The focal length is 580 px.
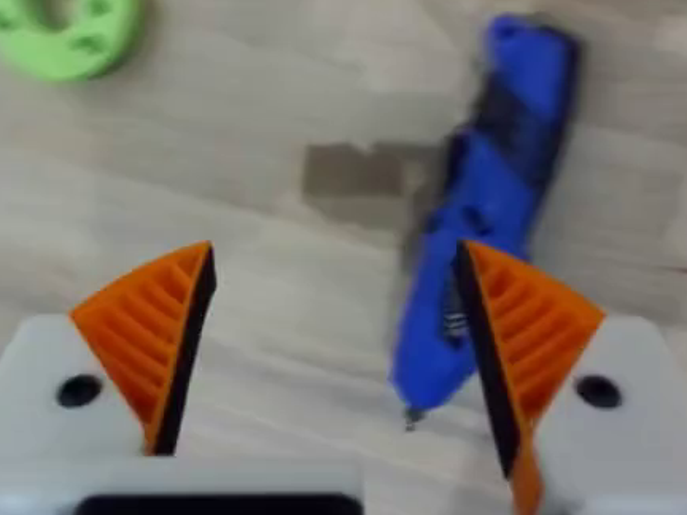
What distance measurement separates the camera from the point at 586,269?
32.0 centimetres

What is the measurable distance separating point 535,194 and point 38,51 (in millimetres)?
269

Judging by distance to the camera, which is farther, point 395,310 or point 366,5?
point 395,310

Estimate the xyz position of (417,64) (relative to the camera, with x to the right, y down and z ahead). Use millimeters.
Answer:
(38, -99, 297)

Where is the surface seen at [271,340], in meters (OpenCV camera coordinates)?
(-0.046, 0.053, 0.370)

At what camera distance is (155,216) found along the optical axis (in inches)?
13.88

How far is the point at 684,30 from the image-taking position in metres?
0.272

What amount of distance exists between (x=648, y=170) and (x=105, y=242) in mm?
314

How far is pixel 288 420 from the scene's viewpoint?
0.390m

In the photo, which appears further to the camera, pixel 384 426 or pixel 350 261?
pixel 384 426

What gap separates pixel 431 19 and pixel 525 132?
7.7 centimetres

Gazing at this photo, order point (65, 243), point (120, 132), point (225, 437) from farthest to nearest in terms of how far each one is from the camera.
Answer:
point (225, 437)
point (65, 243)
point (120, 132)

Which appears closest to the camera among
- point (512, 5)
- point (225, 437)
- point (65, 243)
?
point (512, 5)

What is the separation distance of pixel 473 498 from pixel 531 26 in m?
0.291

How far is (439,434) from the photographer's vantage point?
374 mm

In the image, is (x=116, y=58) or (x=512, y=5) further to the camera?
(x=116, y=58)

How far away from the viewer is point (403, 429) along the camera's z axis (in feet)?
1.239

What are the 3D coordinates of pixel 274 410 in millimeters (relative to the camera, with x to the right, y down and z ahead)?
(-46, 102, 389)

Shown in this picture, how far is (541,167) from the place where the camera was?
0.884 ft

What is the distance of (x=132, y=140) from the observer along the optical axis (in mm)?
337

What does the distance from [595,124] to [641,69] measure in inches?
1.25

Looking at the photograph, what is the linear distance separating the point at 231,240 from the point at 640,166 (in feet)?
0.743

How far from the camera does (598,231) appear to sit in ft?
1.023
